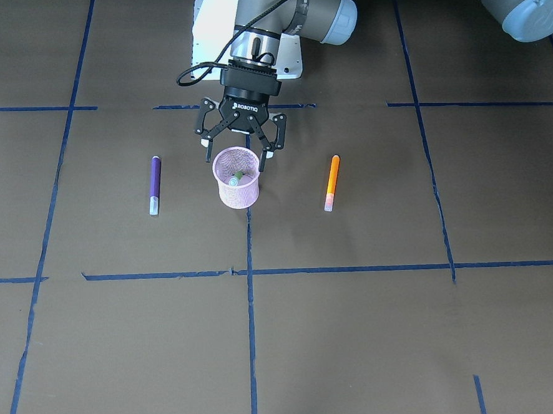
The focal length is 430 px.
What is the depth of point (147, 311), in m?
0.795
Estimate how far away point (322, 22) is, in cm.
68.2
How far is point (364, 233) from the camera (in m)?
0.882
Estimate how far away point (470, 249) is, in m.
0.876
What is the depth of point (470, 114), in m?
1.016
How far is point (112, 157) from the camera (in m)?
0.925
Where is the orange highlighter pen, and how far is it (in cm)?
(334, 170), 92.6 cm
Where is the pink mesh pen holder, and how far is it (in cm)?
(237, 169), 90.6 cm
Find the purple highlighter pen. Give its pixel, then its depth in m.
(155, 177), 0.904 m
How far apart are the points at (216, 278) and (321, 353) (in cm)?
24.2
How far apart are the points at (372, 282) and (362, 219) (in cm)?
13.3
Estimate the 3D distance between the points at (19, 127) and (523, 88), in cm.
118.4
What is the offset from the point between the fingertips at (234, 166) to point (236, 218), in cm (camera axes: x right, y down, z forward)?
-1.1, 9.0, 13.7
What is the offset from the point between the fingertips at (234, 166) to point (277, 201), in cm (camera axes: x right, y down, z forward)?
7.4, 5.5, 15.0
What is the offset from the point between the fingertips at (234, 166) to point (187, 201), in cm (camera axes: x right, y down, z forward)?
-11.2, 5.5, 14.4
